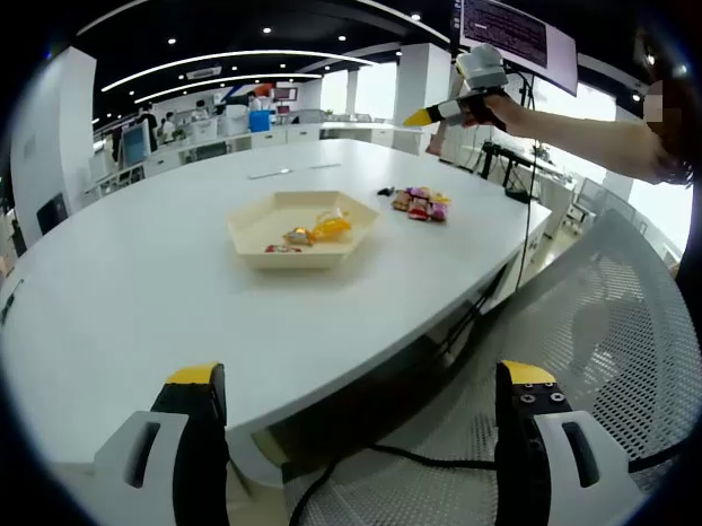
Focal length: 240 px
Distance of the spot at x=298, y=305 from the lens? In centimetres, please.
22.6

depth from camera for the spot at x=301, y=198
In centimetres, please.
39.2

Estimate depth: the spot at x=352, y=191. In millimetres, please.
502

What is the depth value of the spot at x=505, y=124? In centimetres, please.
26.5

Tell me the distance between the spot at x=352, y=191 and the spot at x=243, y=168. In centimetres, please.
43.3

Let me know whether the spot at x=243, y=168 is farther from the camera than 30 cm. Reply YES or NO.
YES

